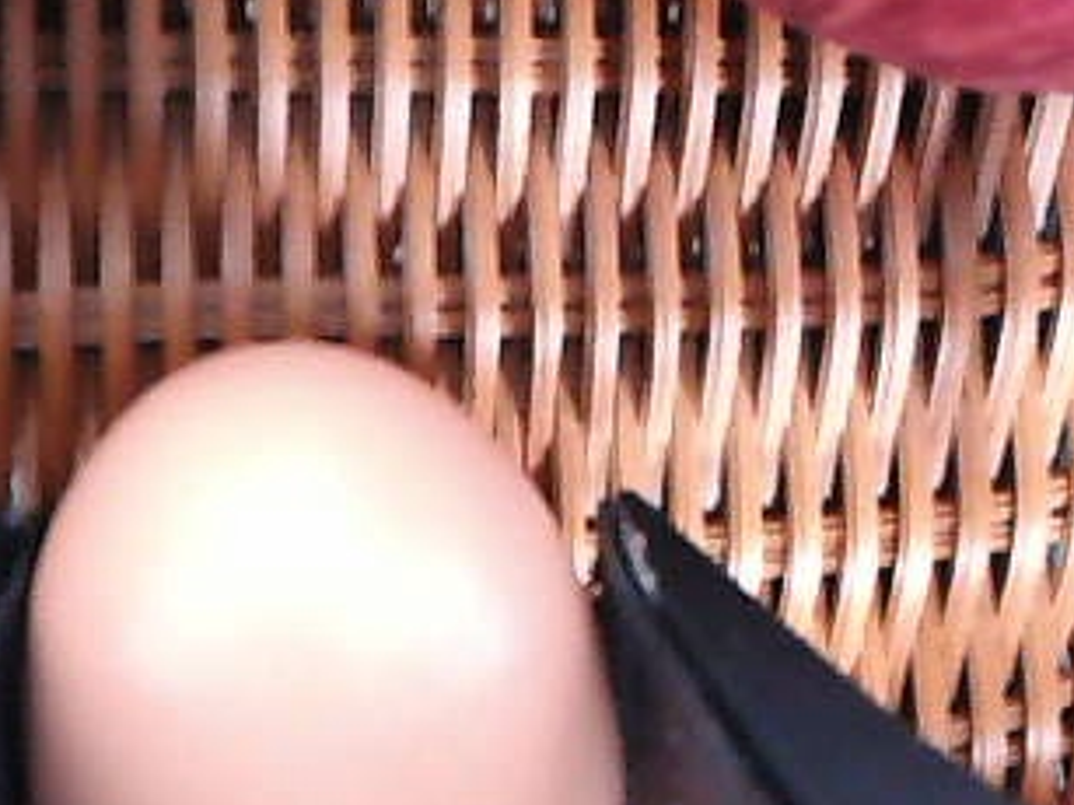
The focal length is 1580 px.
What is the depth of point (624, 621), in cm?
11.5
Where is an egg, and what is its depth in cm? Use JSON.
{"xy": [327, 754], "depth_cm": 9.9}
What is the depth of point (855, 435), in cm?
14.0
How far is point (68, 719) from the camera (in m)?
0.104
